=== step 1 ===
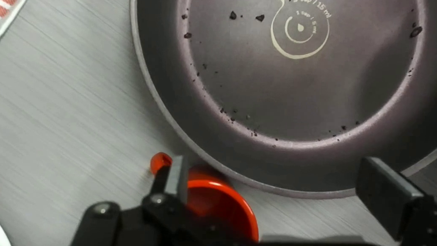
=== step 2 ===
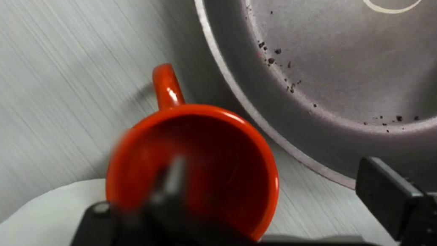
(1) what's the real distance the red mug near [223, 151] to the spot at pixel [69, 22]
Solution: 13.9 cm
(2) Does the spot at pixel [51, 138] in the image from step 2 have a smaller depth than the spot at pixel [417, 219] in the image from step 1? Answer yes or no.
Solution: no
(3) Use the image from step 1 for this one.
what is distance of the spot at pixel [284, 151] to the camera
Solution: 30.8 cm
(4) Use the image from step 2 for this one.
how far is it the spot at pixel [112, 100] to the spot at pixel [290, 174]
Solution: 14.6 cm
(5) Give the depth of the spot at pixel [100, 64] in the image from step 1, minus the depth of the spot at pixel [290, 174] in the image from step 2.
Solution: 5.5 cm
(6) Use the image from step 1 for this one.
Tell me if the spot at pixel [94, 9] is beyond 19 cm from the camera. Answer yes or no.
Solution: yes
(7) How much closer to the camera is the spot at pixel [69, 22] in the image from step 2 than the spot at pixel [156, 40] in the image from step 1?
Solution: 5.2 cm
